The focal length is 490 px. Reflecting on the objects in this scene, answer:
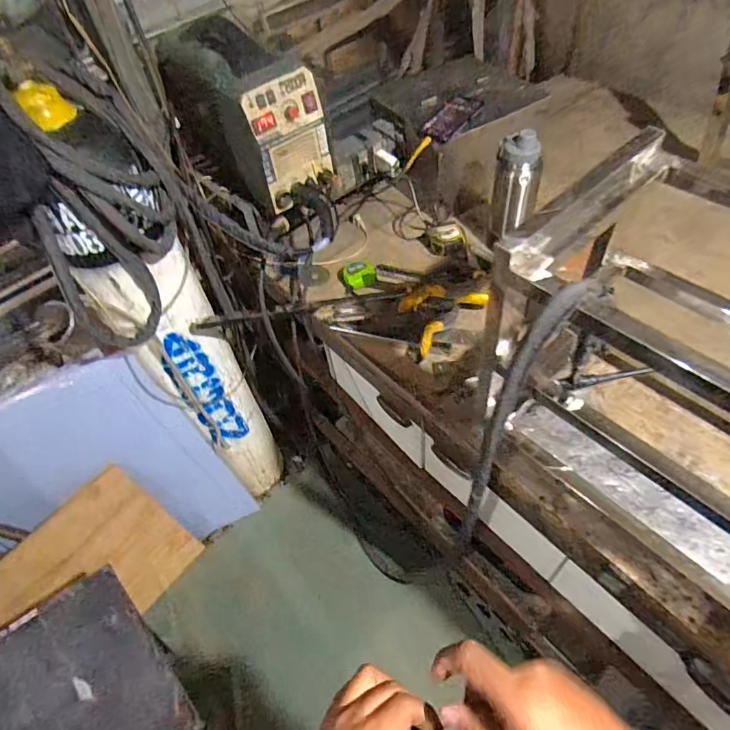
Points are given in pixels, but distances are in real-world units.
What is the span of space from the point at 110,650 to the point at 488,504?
2.473ft

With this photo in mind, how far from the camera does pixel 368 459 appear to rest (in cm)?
155.7

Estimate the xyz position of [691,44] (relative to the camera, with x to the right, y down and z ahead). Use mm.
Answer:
(1092, -1074, 1648)

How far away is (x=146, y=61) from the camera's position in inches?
38.21

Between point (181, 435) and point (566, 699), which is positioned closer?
point (566, 699)

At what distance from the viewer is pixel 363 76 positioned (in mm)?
2124

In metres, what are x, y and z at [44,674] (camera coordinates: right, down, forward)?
(-0.544, 0.527, 0.821)

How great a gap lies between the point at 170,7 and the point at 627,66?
1641 mm

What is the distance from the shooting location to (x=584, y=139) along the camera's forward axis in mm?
1338

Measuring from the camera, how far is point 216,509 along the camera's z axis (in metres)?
1.567

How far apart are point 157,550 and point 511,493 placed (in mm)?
1085

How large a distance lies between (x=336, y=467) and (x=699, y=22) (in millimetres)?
1881

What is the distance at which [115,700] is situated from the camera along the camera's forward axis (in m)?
0.825

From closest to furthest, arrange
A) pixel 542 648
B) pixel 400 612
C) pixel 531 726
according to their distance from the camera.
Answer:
pixel 531 726, pixel 542 648, pixel 400 612

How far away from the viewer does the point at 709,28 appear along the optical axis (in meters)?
1.589

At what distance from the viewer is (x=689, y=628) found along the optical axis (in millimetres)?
633

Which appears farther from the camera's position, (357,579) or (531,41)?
(531,41)

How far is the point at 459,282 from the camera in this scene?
0.987m

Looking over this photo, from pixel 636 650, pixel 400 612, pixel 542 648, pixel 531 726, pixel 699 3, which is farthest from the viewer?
pixel 699 3

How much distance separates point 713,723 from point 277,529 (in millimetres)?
1084

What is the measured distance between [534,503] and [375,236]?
2.327 ft

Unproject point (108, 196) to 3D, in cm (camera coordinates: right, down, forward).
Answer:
(-43.3, -28.4, 82.0)
